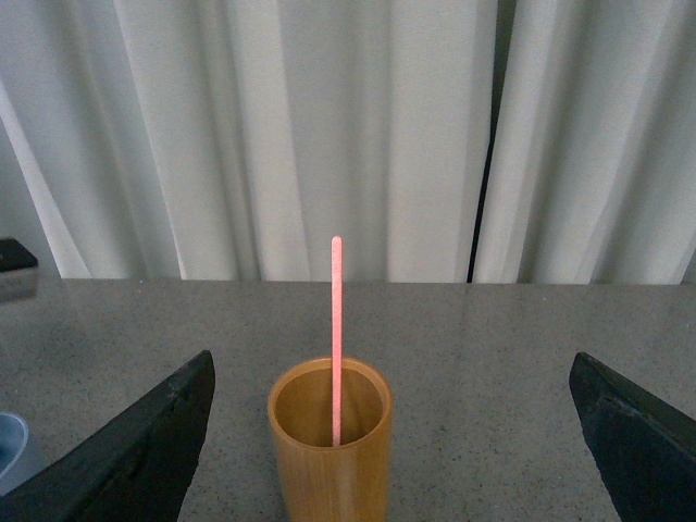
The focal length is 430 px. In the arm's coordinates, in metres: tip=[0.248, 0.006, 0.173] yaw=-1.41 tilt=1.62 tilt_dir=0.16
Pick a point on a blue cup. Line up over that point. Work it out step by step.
Blue cup: at (23, 461)
Going straight down, the gripper lands: below the image
Offset right in the image ≈ -0.229 m
Offset up in the image ≈ 0.115 m
Image right, in the arm's axes = (cos(yaw), sin(yaw)) = (cos(-1.41), sin(-1.41)) = (0.160, -0.987)
Image up, in the arm's axes = (-sin(yaw), cos(yaw)) = (0.987, 0.160)
Move = offset right × image right + offset up × image up = -0.229 × (0.160, -0.987) + 0.115 × (0.987, 0.160) = (0.077, 0.244) m
Goal = tip + move = (0.248, 0.006) + (0.077, 0.244) = (0.325, 0.250) m
Length of the move = √(0.077² + 0.244²) = 0.256 m
Lined up already (within 0.02 m)? 0.256 ≥ 0.02, so no
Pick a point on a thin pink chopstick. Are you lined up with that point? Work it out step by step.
Thin pink chopstick: at (337, 244)
Going straight down, the gripper lands: below the image
Offset right in the image ≈ -0.017 m
Offset up in the image ≈ 0.189 m
Image right, in the arm's axes = (cos(yaw), sin(yaw)) = (cos(-1.41), sin(-1.41)) = (0.160, -0.987)
Image up, in the arm's axes = (-sin(yaw), cos(yaw)) = (0.987, 0.160)
Move = offset right × image right + offset up × image up = -0.017 × (0.160, -0.987) + 0.189 × (0.987, 0.160) = (0.184, 0.047) m
Goal = tip + move = (0.248, 0.006) + (0.184, 0.047) = (0.432, 0.053) m
Length of the move = √(0.184² + 0.047²) = 0.190 m
Lined up (within 0.02 m)? 0.190 ≥ 0.02, so no
